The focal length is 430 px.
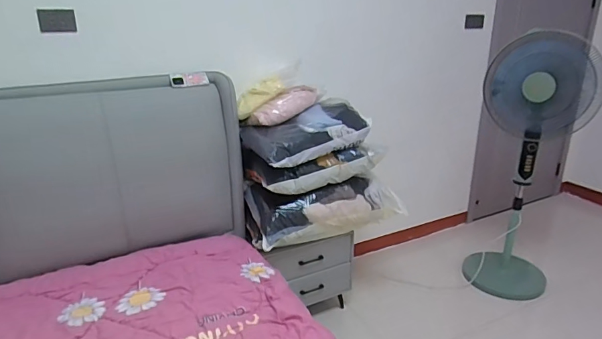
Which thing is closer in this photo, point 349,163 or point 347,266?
point 349,163

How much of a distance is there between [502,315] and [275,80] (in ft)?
5.114

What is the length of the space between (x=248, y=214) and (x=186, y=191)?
271mm

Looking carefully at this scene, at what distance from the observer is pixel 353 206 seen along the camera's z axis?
6.064 ft

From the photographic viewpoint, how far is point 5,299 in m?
1.382

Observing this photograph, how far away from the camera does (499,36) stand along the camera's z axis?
2580 millimetres

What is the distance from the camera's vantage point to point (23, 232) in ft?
4.858

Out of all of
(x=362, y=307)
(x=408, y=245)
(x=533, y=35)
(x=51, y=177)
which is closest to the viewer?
(x=51, y=177)

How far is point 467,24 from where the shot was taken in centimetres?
240.3

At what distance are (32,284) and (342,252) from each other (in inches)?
47.81

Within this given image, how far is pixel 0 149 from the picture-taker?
1.415 meters

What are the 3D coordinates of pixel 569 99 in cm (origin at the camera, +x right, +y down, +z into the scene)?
(126.2, -32.9, 202.9)

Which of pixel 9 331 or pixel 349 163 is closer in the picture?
pixel 9 331

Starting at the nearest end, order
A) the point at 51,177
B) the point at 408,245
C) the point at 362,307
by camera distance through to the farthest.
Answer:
the point at 51,177, the point at 362,307, the point at 408,245

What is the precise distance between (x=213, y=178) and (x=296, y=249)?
0.469m

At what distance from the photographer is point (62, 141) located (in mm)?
1488

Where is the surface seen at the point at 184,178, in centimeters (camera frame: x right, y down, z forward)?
(-46.9, 3.7, 171.2)

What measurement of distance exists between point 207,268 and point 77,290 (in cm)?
43.2

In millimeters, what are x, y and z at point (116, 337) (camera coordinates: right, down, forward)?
(-537, 490, 1235)

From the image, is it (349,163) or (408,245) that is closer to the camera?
(349,163)

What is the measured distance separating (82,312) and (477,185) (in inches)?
92.40

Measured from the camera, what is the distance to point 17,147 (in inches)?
56.64

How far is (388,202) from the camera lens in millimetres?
1884
